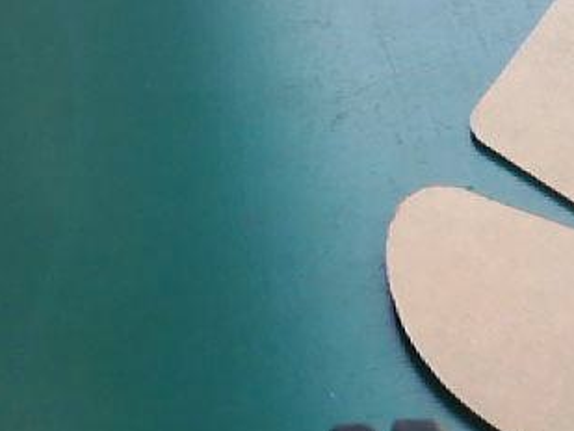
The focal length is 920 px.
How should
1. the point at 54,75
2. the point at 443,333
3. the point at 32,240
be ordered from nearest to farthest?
the point at 443,333
the point at 32,240
the point at 54,75

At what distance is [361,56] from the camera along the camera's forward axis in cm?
45.6

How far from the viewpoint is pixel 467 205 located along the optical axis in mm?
371

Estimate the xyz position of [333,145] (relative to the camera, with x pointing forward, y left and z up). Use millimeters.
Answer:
(411, -21, 31)

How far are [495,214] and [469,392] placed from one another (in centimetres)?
8.7

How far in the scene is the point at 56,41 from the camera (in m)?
0.499

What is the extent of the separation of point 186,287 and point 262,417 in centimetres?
7.0

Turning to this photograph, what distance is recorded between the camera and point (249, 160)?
0.410 m

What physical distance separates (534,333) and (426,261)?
0.173 ft

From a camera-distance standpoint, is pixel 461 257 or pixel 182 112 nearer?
pixel 461 257

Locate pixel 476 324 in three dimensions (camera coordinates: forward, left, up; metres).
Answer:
(0.327, -0.069, -0.039)

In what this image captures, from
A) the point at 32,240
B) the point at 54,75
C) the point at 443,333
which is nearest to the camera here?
the point at 443,333

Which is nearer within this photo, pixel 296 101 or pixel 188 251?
pixel 188 251

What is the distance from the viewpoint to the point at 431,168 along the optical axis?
0.391 m

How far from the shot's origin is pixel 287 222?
1.246 feet

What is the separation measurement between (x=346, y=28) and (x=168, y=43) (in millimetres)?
92

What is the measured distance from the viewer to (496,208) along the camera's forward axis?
0.367m

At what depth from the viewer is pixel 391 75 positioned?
44.2cm

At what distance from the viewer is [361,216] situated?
1.232ft

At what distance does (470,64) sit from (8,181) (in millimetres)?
219

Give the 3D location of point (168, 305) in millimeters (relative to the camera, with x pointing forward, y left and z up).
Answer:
(356, 45, -35)

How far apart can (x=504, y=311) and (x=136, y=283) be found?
0.470 ft

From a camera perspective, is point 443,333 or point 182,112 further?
point 182,112
